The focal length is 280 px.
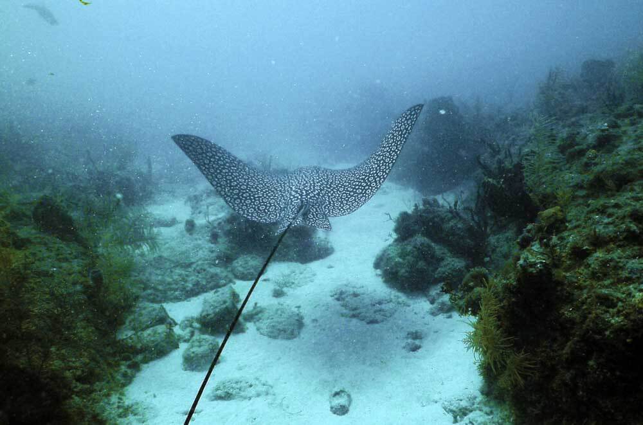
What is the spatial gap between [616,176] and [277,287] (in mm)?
5928

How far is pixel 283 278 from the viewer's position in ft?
22.8

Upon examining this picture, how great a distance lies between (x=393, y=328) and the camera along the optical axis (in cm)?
490

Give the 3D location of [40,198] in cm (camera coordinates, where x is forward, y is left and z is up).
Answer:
(520, 523, 26)

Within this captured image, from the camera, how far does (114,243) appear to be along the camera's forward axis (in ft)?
19.2

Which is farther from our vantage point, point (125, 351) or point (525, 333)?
point (125, 351)

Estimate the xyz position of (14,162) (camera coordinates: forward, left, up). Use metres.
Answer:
(12.44, 13.68, 2.24)

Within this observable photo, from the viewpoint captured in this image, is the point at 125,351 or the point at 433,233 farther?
the point at 433,233

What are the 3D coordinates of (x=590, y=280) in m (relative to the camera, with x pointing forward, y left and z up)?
(2.18, -2.10, -0.53)

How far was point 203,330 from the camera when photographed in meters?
5.02

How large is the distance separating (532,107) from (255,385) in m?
16.4

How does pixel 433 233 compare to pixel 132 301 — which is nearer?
pixel 132 301

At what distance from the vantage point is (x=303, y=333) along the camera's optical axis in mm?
5125

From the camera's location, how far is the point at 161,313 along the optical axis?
4.86m

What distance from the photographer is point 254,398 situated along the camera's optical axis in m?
3.73

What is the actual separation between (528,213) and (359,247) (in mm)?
4325

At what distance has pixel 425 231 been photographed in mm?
6668

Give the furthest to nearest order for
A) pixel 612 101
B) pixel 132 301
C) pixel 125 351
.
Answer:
1. pixel 612 101
2. pixel 132 301
3. pixel 125 351

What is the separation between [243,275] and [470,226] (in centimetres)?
536

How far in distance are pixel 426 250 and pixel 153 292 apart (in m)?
5.86

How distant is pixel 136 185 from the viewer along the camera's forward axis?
12.7 m

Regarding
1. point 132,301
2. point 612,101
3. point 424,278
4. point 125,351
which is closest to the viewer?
point 125,351

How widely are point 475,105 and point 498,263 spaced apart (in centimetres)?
1482
